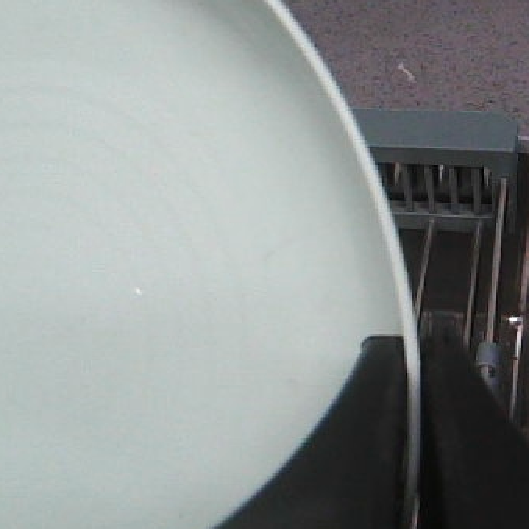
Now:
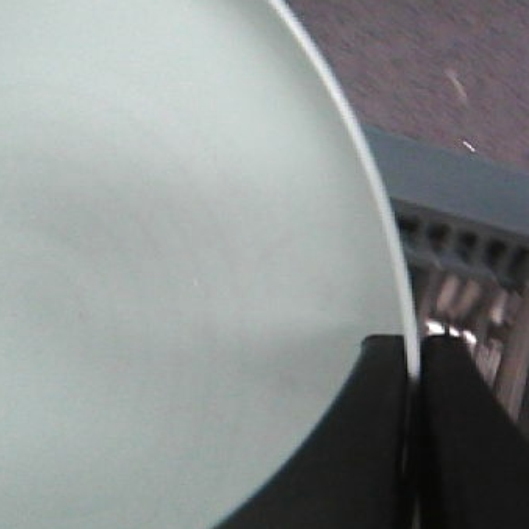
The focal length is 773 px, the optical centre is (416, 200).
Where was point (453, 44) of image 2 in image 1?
[398, 50]
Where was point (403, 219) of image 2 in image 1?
[381, 171]
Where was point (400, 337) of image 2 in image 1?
on the gripper
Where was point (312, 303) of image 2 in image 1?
moved
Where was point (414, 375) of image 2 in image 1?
on the gripper
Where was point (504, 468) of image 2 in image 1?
on the gripper
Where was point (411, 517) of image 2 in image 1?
on the gripper
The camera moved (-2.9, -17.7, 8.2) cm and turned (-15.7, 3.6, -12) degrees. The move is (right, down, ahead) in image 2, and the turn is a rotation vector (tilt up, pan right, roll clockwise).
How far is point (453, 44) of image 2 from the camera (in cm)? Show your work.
In image 1: (398, 50)
Lens distortion: small
With the camera's turn undone = (398, 50) rotated by (15.7, -3.6, 12) degrees = (404, -193)
Disparity in y = -193 − 44 = -237 px
Pixels from centre = -193 − 200 = -393 px
Depth = (focal length × move down − pixels from centre × move ahead) ÷ disparity = (773 × (-17.7) − (-393) × 8.2) ÷ (-237) = (-13682.1 − (-3222.6)) ÷ (-237) = -10459.5 ÷ (-237) = 44.1 cm
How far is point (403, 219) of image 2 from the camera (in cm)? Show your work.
In image 1: (381, 171)
Lens distortion: small
With the camera's turn undone = (381, 171) rotated by (15.7, -3.6, 12) degrees = (359, -61)
Disparity in y = -61 − 219 = -280 px
Pixels from centre = -61 − 200 = -261 px
Depth = (focal length × move down − pixels from centre × move ahead) ÷ disparity = (773 × (-17.7) − (-261) × 8.2) ÷ (-280) = (-13682.1 − (-2140.2)) ÷ (-280) = -11541.9 ÷ (-280) = 41.2 cm
